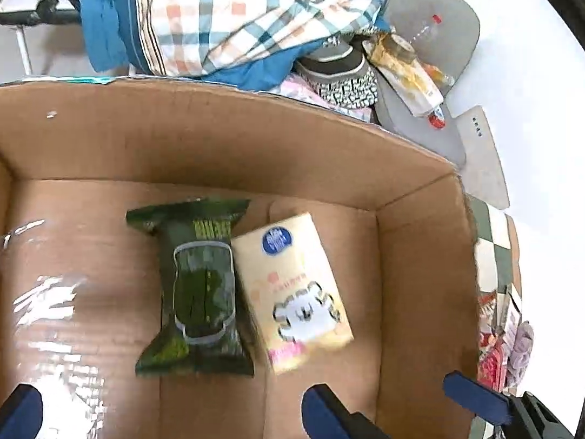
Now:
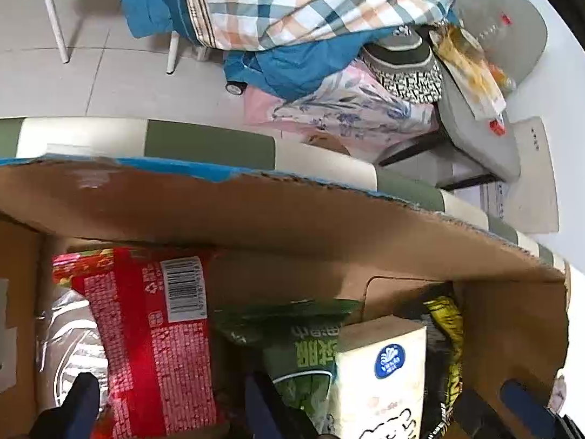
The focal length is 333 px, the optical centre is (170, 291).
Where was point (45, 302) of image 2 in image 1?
[12, 228]
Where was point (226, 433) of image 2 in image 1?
[155, 330]
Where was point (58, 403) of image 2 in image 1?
[16, 306]
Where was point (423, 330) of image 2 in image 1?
[311, 220]
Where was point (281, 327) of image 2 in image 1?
[178, 212]
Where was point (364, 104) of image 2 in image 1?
hidden
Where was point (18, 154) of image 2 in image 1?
out of view
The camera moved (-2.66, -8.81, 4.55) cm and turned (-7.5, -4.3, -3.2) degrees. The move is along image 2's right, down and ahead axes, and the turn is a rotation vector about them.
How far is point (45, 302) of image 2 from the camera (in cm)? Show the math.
Match in image 1: (12, 228)
Lens distortion: too large to triangulate
Depth by eye ~ 17.1 cm
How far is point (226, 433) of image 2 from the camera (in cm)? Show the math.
Match in image 1: (155, 330)
Lens distortion: too large to triangulate
Depth by eye ~ 18.4 cm
